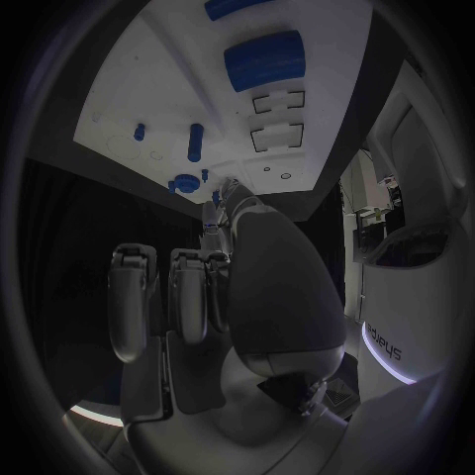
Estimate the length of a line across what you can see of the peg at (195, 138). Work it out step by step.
True size ≈ 4.1 cm
Opposite edges: (193, 162), (197, 124)
Size in pixels = √((197 − 193)² + (162 − 124)²) = 38 px
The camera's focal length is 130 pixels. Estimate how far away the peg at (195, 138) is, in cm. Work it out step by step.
Distance = focal length × true size ÷ size in pixels = 130 × 4.1 ÷ 38 = 14.0 cm
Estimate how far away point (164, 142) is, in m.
0.167
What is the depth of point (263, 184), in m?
0.325
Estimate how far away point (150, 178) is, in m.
0.277
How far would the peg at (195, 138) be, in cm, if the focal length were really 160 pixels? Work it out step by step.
Distance = focal length × true size ÷ size in pixels = 160 × 4.1 ÷ 38 = 17.3 cm
